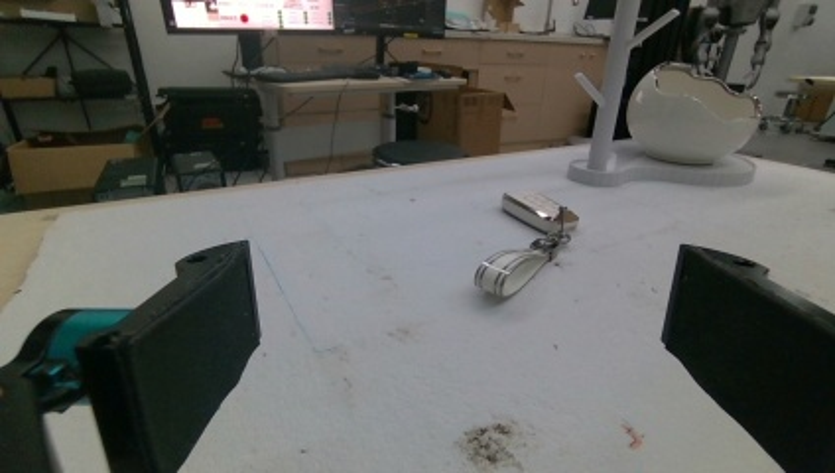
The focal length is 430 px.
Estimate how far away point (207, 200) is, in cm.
38.3
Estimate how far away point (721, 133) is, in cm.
45.4
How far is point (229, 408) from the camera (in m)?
0.168
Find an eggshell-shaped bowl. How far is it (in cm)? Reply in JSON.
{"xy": [694, 121], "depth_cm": 46.0}
